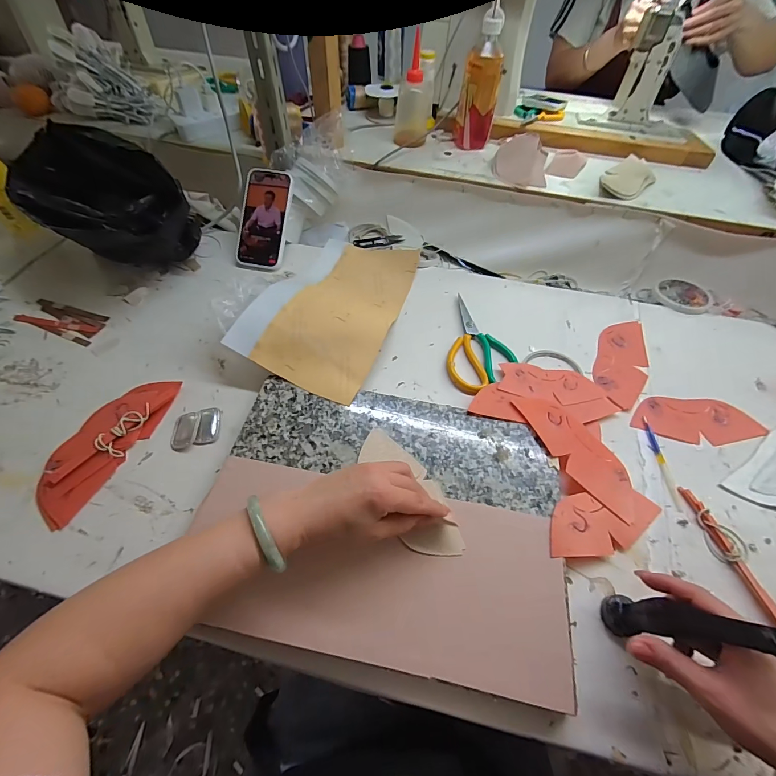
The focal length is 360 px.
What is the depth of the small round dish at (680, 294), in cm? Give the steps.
Edge pixels: (655, 287), (712, 306)
Physical size parallel to the image plane ≈ 10.4 cm
Size in the image = √((712 − 655)² + (306 − 287)²) = 60 px
Depth = focal length × physical size ÷ size in the image = 360 × 10.4 ÷ 60 = 62.4 cm
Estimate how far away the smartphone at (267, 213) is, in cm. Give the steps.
Edge pixels: (272, 169), (256, 269)
Physical size parallel to the image plane ≈ 17.8 cm
Size in the image = √((272 − 256)² + (269 − 169)²) = 101 px
Depth = focal length × physical size ÷ size in the image = 360 × 17.8 ÷ 101 = 63.4 cm
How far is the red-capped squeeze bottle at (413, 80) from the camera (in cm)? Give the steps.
Edge pixels: (416, 25), (411, 147)
Physical size parallel to the image plane ≈ 23.1 cm
Size in the image = √((416 − 411)² + (147 − 25)²) = 122 px
Depth = focal length × physical size ÷ size in the image = 360 × 23.1 ÷ 122 = 68.2 cm
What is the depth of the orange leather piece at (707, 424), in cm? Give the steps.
Edge pixels: (630, 424), (768, 431)
Physical size parallel to the image plane ≈ 18.8 cm
Size in the image = √((768 − 630)² + (431 − 424)²) = 138 px
Depth = focal length × physical size ÷ size in the image = 360 × 18.8 ÷ 138 = 49.0 cm
